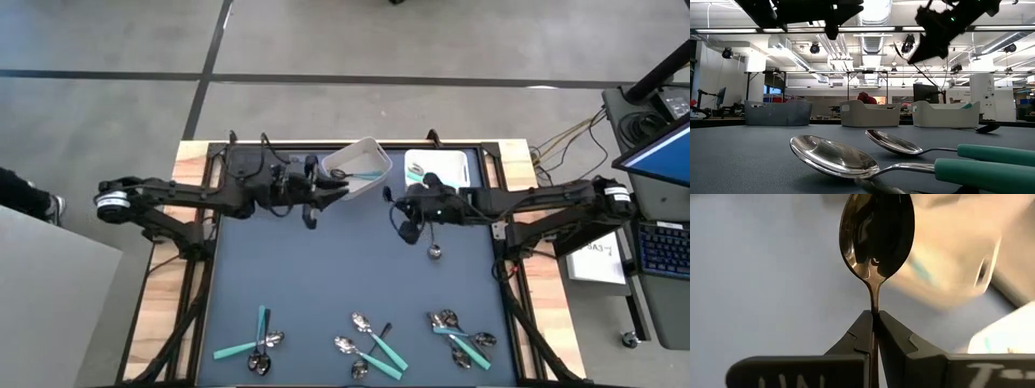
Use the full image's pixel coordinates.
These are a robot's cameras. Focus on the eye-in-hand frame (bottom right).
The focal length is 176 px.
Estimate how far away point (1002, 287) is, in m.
0.31
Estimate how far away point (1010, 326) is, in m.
0.20
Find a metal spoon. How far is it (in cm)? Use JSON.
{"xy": [876, 231], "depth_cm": 10.4}
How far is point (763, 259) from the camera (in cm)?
33.1
